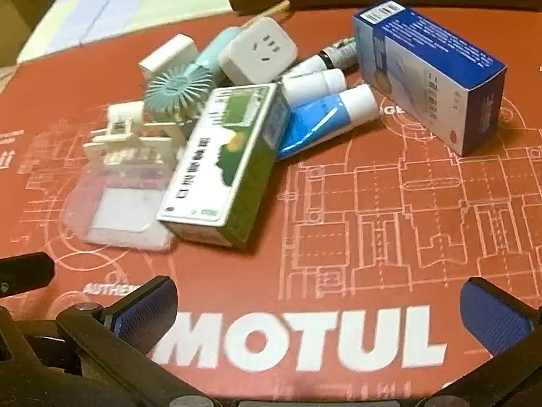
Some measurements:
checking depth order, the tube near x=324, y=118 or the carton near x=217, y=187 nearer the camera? the carton
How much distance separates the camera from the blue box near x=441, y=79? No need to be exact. about 262 mm
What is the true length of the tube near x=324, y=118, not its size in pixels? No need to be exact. about 72 mm
